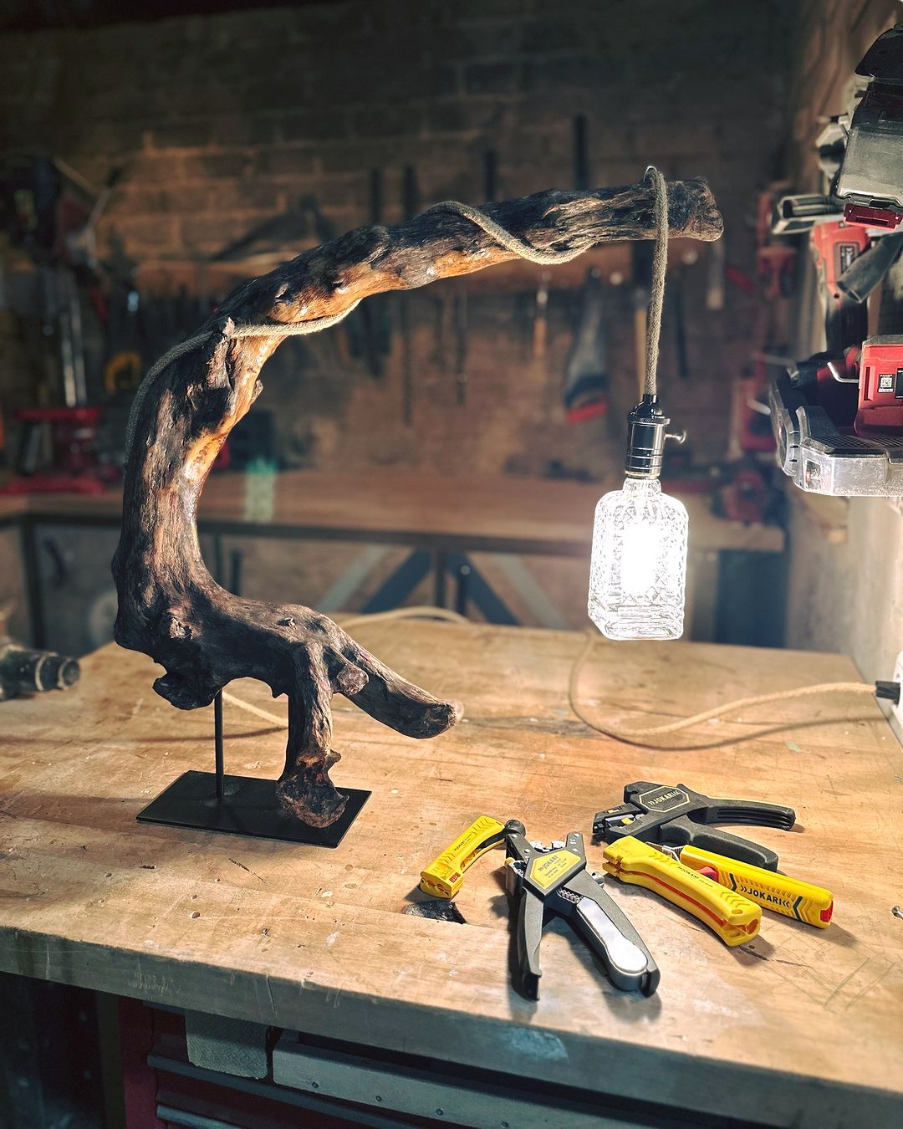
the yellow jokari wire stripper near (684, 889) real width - 2.8 cm
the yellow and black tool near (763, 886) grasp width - 2.5 cm
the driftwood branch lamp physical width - 51.9 cm
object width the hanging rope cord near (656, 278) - 0.7 cm
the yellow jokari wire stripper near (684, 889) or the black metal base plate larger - the black metal base plate
